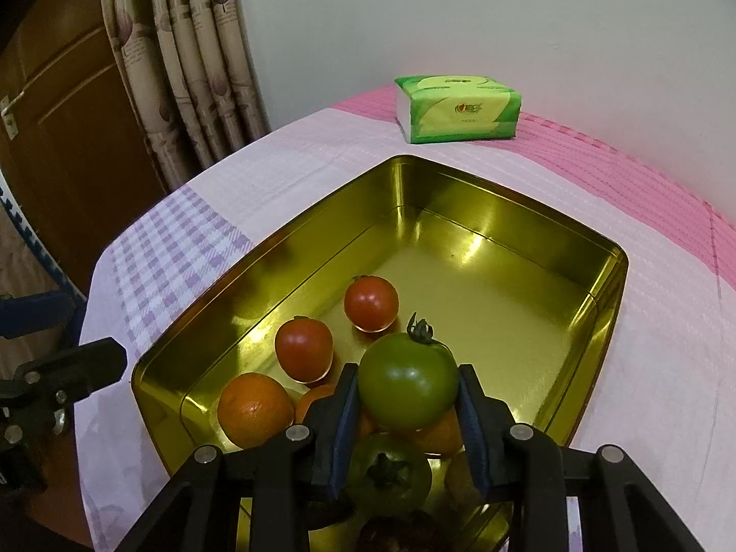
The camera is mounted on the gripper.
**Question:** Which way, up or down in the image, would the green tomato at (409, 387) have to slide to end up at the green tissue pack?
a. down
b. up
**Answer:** b. up

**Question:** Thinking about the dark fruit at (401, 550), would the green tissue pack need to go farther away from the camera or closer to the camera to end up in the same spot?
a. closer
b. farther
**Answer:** a. closer

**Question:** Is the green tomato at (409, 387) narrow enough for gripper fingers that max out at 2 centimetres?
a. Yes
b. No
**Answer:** b. No

